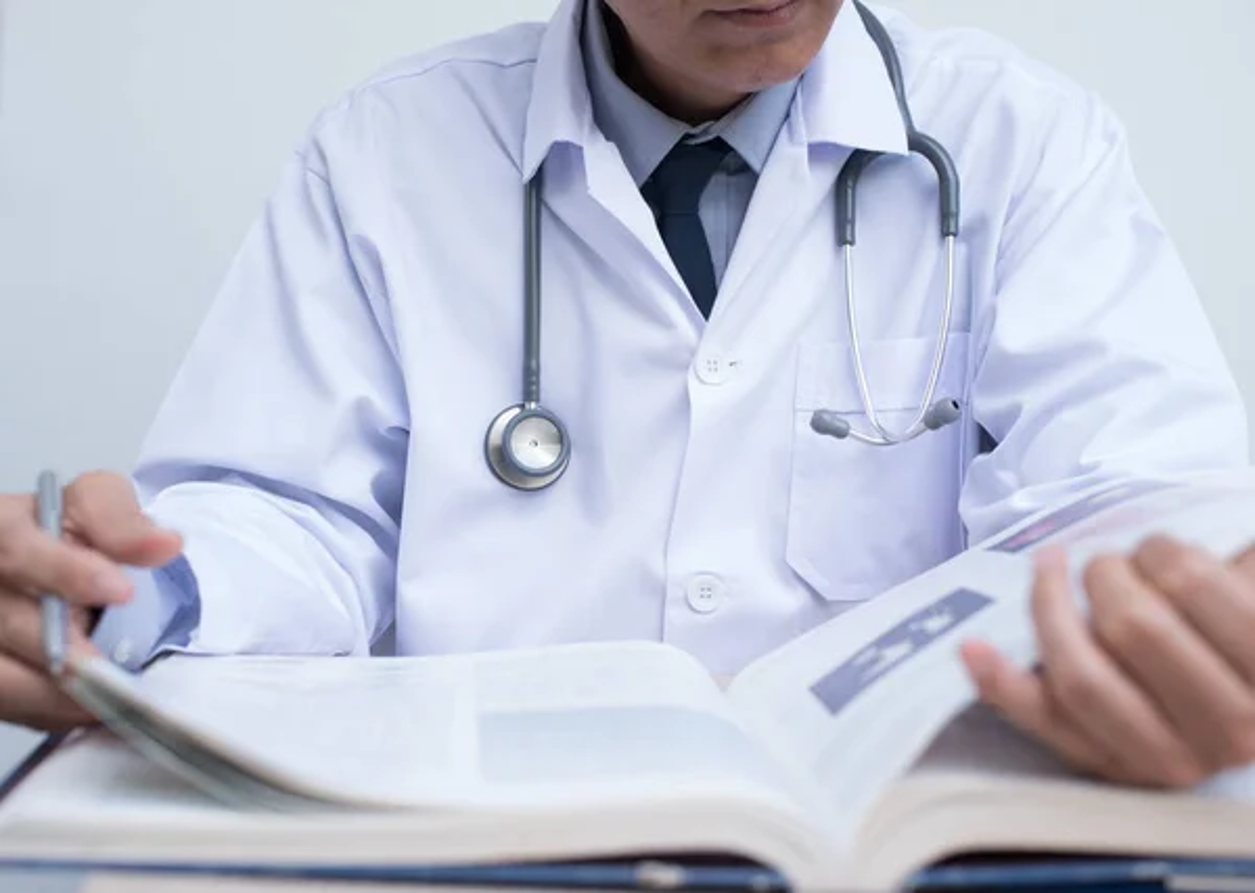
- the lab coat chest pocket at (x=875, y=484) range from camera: 120.7 centimetres
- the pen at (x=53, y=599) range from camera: 90.6 centimetres
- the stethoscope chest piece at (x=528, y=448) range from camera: 120.7 centimetres
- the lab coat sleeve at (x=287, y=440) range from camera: 117.5 centimetres
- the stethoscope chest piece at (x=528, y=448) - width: 4.5 centimetres
